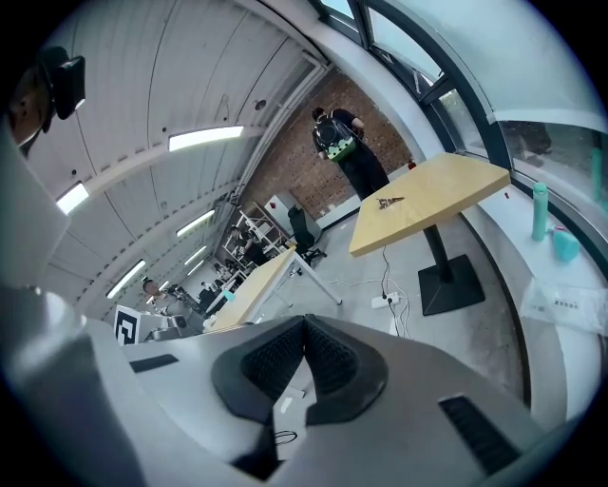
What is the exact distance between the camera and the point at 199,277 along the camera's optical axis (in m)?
4.764

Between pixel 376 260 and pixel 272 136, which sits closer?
pixel 376 260

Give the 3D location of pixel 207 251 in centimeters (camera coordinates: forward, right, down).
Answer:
(506.4, -386.2, 35.1)

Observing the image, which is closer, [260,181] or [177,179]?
[177,179]

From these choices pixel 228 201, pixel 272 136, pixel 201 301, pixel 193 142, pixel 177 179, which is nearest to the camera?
pixel 193 142

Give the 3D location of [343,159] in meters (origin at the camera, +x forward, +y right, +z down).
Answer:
(1.465, 0.436, -0.944)

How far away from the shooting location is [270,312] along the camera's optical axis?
233.3 cm

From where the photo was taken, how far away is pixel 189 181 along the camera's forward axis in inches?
92.44

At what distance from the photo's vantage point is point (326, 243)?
2.885 metres

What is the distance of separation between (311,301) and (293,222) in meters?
1.304

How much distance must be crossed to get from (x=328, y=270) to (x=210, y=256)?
17.060 ft

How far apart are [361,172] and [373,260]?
1.021m

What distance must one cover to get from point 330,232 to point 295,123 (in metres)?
2.384

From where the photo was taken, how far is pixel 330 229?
3394mm

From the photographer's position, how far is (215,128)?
1475mm

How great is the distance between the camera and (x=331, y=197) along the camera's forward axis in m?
2.969

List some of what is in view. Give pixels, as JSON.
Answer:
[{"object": "teal bottle", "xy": [541, 211]}]

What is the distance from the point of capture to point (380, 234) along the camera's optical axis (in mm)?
493
